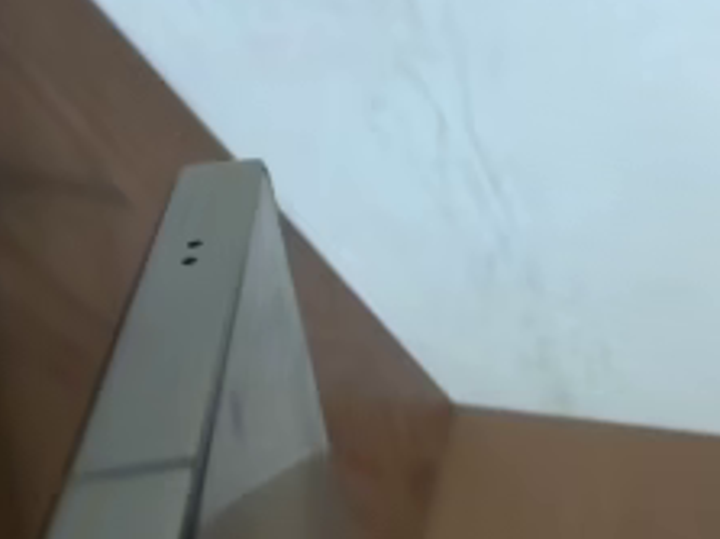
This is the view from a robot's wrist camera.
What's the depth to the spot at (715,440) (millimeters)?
968 millimeters from the camera.
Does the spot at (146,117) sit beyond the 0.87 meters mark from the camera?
no
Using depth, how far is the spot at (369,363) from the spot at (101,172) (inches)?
~15.2 inches
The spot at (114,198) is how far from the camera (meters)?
Close to 0.538 meters.
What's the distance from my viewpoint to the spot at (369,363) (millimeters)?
Somewhere near 870 millimeters.
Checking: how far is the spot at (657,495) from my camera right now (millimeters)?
969 millimeters from the camera.
